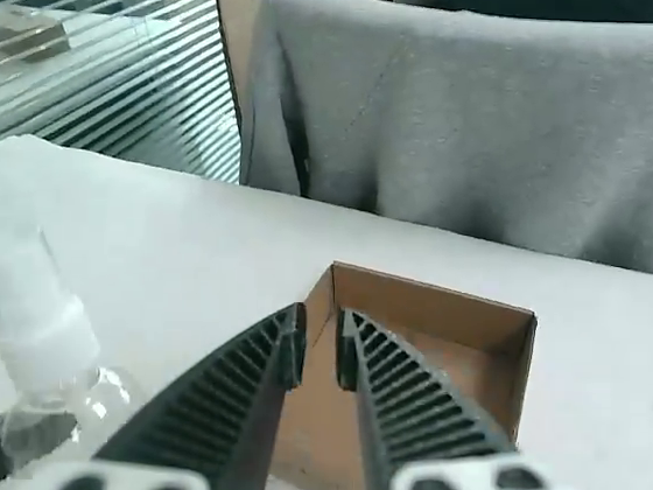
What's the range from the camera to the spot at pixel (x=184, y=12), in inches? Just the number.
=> 39.6
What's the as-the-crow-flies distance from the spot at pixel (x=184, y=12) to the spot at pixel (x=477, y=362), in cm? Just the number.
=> 89.9
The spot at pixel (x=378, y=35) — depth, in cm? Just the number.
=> 42.9
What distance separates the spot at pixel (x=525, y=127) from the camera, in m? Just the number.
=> 0.413
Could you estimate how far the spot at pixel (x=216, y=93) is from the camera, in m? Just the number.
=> 1.128
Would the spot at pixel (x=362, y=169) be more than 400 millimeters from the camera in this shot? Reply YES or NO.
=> YES
